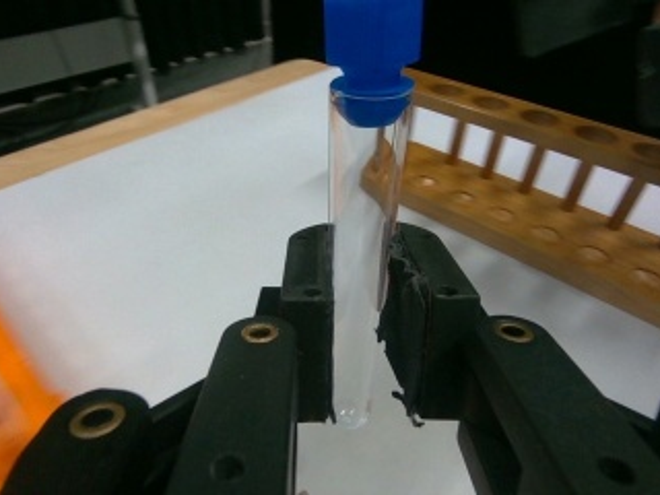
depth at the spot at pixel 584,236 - 11.5 in
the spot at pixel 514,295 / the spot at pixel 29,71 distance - 66.8 in
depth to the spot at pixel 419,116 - 17.8 in
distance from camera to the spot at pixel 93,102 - 74.4 in
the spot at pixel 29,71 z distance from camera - 56.0 in
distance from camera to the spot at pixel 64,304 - 9.9 in
